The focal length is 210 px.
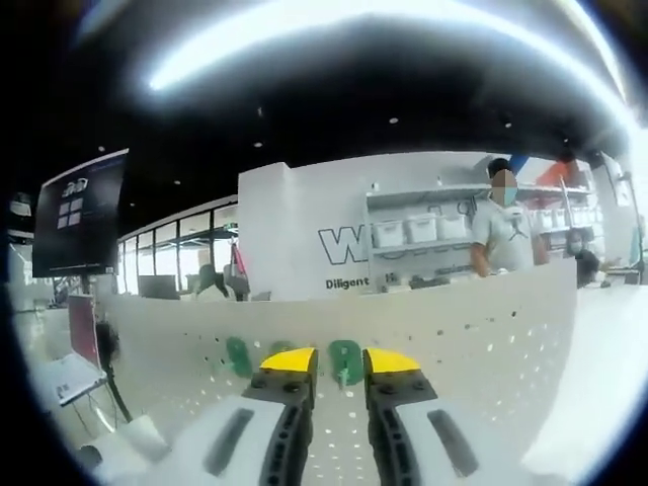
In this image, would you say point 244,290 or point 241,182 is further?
point 241,182

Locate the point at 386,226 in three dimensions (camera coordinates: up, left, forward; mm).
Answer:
(217, -476, 2035)

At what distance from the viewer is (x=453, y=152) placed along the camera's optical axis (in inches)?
98.63

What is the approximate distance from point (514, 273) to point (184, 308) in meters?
0.329

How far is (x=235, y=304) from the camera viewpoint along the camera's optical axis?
6.83 inches

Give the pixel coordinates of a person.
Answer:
(501, 228)

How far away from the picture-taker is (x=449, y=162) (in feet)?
8.231

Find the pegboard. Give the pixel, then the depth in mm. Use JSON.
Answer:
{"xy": [486, 325], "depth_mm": 142}

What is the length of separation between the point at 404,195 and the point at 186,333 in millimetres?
2239

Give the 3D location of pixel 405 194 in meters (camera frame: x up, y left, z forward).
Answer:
(0.563, -0.715, 2.119)

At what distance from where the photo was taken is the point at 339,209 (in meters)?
2.750

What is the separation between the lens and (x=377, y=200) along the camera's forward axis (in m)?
2.225

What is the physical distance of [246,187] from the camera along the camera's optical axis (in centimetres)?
277.1

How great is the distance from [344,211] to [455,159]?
1752 mm

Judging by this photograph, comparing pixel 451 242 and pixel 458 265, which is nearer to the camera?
pixel 451 242

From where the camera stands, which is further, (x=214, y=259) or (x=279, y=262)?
(x=214, y=259)

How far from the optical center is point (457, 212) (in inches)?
96.09

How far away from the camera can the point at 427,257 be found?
2.474m

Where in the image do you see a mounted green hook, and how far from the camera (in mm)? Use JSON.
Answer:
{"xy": [345, 355], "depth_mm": 157}

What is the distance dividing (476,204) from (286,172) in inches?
102.54
